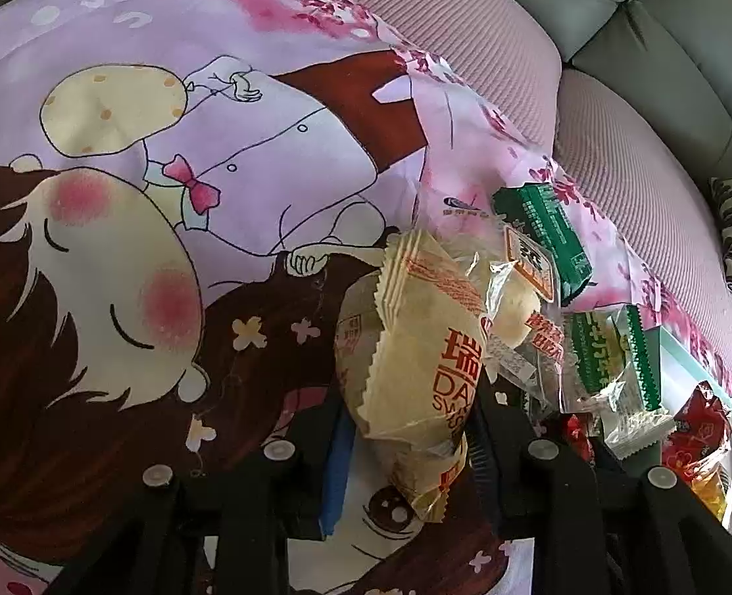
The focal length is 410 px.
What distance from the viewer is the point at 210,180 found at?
14.4 centimetres

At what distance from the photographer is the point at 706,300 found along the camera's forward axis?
0.39 meters

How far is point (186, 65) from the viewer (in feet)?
0.51

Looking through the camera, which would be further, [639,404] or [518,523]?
[639,404]

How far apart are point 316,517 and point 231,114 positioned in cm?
15.7

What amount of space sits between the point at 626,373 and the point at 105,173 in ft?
0.83

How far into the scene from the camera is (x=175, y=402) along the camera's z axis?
0.389ft

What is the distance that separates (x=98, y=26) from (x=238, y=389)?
0.645ft

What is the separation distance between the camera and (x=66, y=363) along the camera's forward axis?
0.334 feet

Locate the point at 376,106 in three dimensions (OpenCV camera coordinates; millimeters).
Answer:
(4, -107, 210)

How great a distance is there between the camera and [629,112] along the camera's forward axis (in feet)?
2.01

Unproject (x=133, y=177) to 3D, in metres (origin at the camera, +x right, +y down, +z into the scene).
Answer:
(-0.088, -0.043, 0.129)

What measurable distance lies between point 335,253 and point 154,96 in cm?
10.7

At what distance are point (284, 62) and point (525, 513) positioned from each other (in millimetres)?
226

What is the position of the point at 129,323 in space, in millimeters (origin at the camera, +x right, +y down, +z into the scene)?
(-79, 9, 117)

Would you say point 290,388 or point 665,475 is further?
point 290,388

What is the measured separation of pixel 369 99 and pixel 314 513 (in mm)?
207

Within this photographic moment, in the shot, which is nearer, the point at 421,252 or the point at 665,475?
the point at 665,475

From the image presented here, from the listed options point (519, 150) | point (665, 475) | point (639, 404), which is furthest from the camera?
point (519, 150)

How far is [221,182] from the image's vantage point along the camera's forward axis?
0.15 m

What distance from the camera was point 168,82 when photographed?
148 mm

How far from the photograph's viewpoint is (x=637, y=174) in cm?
43.5

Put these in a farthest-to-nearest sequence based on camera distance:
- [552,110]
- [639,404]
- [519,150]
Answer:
[552,110], [519,150], [639,404]
